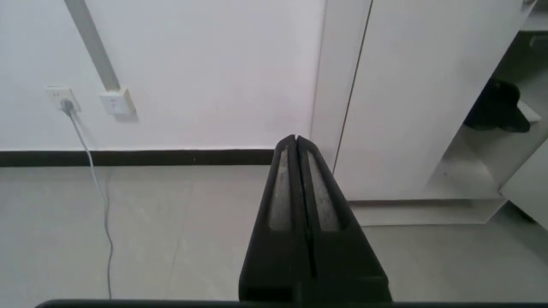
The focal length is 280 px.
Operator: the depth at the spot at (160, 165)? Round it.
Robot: It's about 101cm away.
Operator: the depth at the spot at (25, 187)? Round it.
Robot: It's about 95cm away.
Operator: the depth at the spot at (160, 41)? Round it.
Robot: It's about 73cm away.
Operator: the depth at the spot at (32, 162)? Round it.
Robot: It's about 98cm away.
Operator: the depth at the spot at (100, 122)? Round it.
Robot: It's about 90cm away.
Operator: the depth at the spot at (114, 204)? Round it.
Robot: It's about 91cm away.
